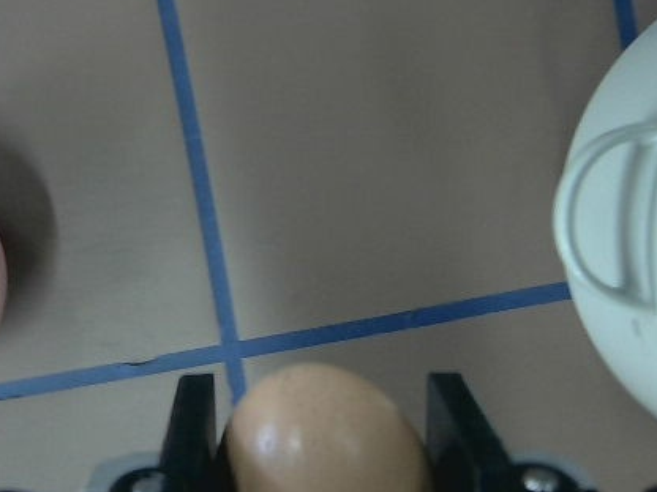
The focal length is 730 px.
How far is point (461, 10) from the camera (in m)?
0.408
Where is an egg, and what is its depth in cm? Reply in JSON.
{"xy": [324, 451], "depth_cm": 12.2}
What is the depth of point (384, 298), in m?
0.409
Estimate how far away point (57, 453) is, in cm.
41.1
